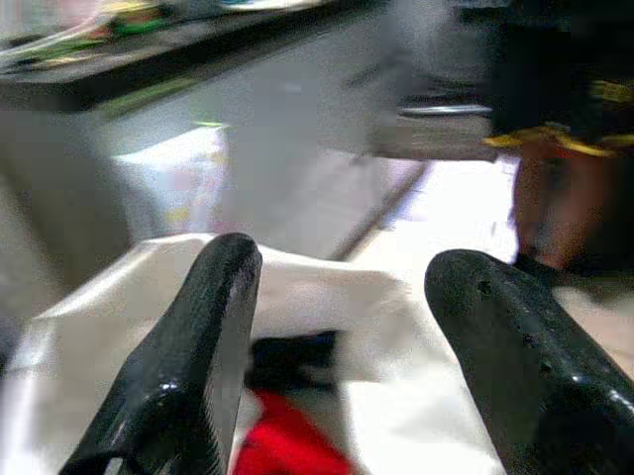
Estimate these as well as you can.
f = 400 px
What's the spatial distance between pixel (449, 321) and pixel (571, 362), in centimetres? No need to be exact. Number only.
3
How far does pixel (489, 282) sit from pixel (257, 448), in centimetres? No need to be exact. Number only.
49
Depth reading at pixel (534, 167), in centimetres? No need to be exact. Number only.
94
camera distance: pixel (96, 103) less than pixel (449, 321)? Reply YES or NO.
NO
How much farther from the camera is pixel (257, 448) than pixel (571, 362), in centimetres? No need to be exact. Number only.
43
